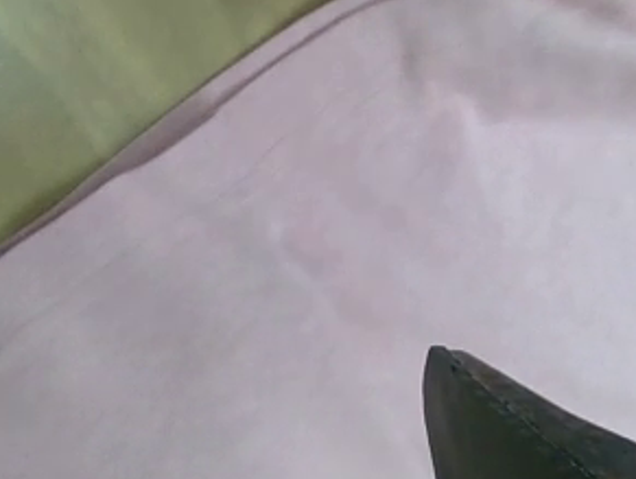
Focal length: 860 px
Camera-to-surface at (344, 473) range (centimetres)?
29 cm
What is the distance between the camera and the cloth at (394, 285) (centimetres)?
28 cm
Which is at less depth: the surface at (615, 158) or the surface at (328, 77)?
The surface at (328, 77)
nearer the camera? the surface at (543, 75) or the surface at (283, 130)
The surface at (283, 130)
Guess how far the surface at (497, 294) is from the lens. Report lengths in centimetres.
31 cm
